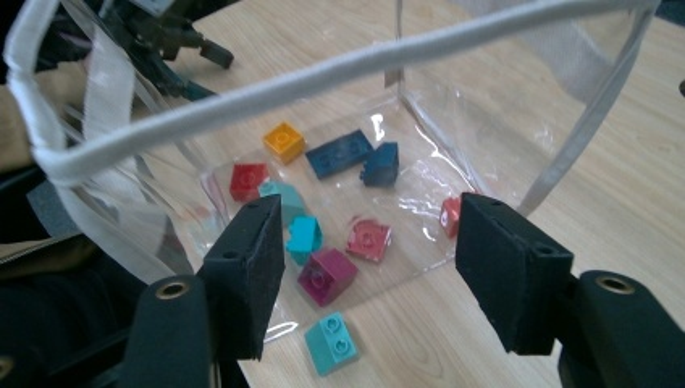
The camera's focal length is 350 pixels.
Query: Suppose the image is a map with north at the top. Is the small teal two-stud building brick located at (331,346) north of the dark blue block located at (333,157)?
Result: no
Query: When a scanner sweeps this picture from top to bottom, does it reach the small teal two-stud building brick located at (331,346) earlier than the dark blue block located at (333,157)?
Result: no
